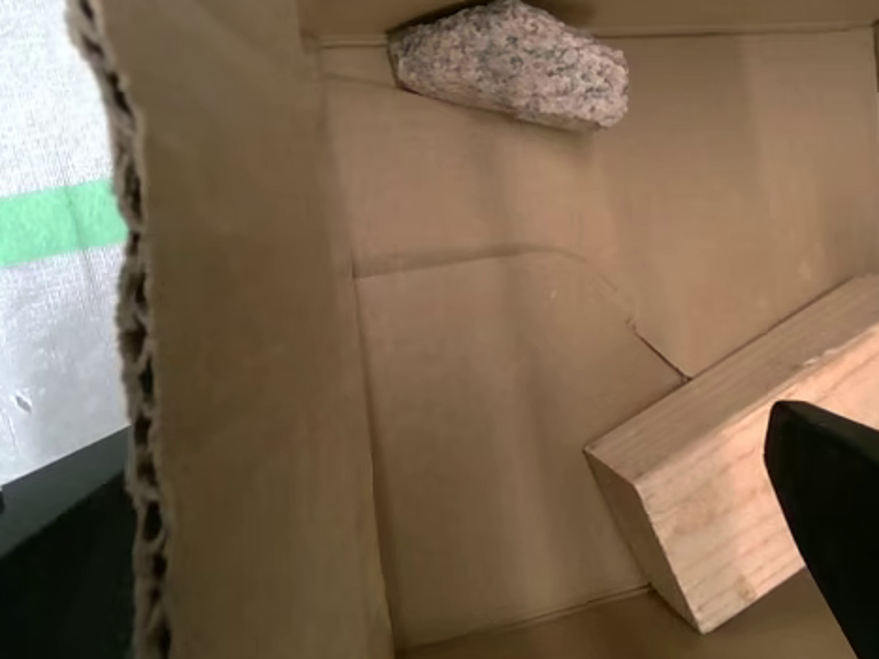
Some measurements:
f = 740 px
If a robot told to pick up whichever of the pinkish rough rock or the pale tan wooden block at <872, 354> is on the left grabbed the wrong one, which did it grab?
the pale tan wooden block
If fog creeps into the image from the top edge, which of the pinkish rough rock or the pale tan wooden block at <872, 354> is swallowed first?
the pinkish rough rock
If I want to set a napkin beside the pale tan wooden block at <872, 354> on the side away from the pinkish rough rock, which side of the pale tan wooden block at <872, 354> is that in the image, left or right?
right
